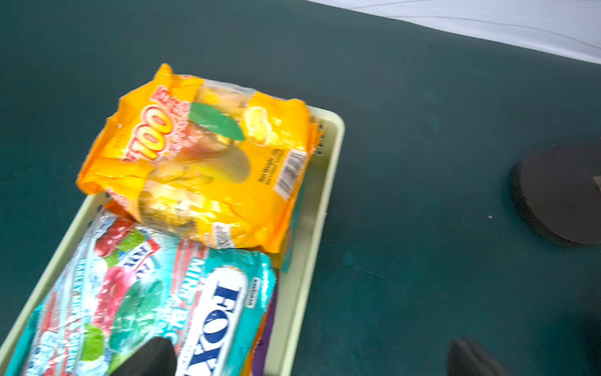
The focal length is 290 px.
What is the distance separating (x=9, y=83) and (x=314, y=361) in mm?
547

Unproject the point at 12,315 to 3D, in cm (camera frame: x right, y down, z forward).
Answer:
(-30.0, 12.4, 30.1)

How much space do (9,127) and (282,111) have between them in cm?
39.5

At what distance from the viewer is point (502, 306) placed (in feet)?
1.030

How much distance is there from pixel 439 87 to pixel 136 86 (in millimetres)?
455

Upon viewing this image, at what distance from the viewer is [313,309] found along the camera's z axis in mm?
309

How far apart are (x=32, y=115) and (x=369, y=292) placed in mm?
497

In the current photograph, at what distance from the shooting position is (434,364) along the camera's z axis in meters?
0.290

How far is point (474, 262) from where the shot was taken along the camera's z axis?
0.333 meters

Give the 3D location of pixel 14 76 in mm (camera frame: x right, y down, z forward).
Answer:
(-419, -151, 428)

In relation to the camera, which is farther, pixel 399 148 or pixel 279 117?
pixel 399 148

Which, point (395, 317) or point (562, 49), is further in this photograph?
point (562, 49)

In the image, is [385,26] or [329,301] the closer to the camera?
[329,301]

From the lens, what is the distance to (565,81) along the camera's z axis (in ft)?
1.471

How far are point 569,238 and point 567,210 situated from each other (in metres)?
0.035

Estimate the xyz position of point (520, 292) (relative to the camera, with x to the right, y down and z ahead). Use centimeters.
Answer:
(25.2, 11.3, 32.0)

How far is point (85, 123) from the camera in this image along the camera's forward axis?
39.8 centimetres

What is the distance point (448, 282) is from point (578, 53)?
0.413 m

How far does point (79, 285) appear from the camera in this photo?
22.7 cm

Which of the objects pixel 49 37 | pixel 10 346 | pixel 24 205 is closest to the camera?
pixel 10 346

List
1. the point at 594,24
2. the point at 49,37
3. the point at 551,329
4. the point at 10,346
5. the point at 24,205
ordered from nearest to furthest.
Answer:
the point at 10,346 → the point at 551,329 → the point at 24,205 → the point at 594,24 → the point at 49,37

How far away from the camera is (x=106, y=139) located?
25.2 cm

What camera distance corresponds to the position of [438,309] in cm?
31.1
